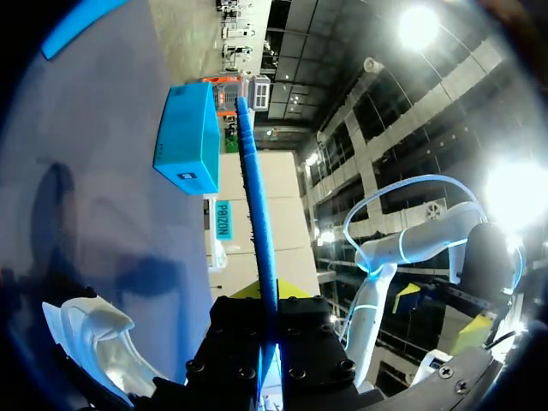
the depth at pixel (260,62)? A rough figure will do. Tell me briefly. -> Pixel (260,62) is at a depth of 525 cm.
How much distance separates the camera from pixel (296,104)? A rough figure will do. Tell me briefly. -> Pixel (296,104) lies at roughly 718 cm from the camera.
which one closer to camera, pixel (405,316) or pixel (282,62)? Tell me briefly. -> Weighing pixel (405,316) against pixel (282,62) for camera distance, the nearer is pixel (405,316).
